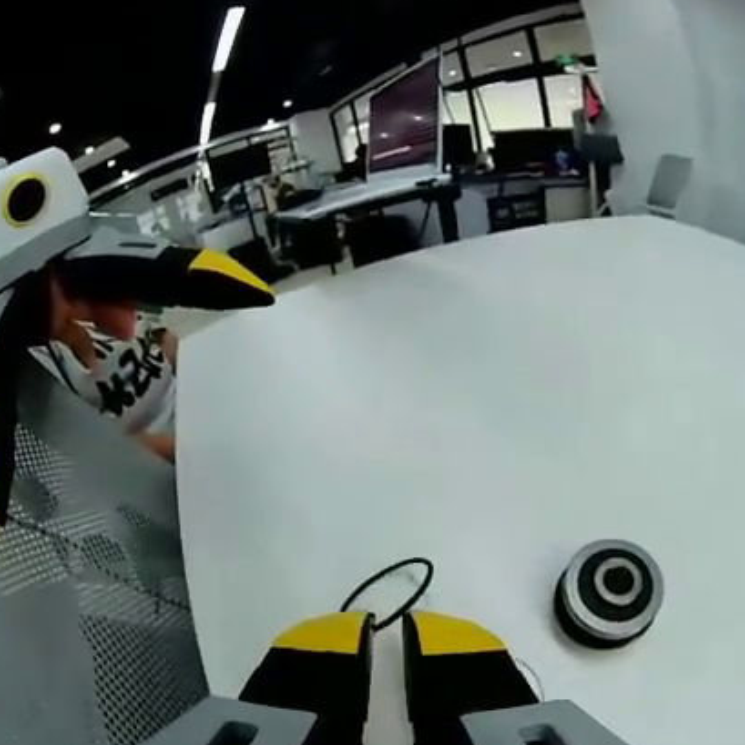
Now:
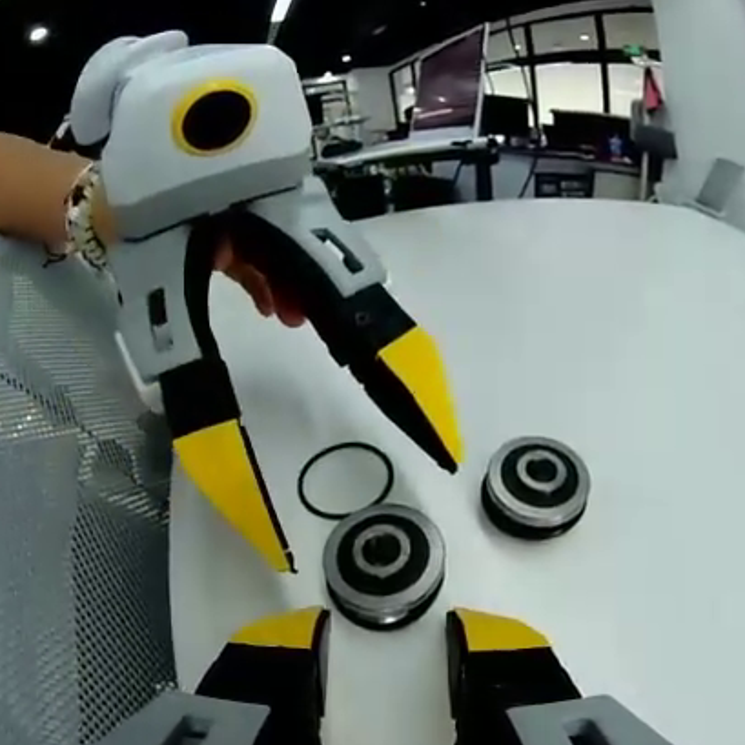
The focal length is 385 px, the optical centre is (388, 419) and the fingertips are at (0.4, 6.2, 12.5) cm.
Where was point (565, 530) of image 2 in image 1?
[640, 636]
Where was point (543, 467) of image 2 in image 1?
[620, 576]
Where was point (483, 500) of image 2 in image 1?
[556, 609]
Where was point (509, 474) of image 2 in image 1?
[586, 587]
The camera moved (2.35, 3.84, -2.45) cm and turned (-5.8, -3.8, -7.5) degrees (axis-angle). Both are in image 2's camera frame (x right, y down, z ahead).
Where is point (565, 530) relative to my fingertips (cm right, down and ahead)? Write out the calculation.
Match in image 1: (640, 636)
Lens distortion: too large to triangulate
Depth ≈ 13.1 cm
Right of the camera ≈ 6.7 cm
Down from the camera ≈ 4.2 cm
From the fingertips = (right, down, depth) − fingertips = (6.7, 4.2, 13.1) − (0.4, 6.2, 12.5) = (6.3, -2.0, 0.6) cm
Between the fingers? no
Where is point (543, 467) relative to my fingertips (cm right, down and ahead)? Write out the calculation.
Match in image 1: (620, 576)
Lens distortion: too large to triangulate
Depth ≈ 14.1 cm
Right of the camera ≈ 6.0 cm
Down from the camera ≈ 1.9 cm
From the fingertips = (right, down, depth) − fingertips = (6.0, 1.9, 14.1) − (0.4, 6.2, 12.5) = (5.6, -4.3, 1.6) cm
Between the fingers? no
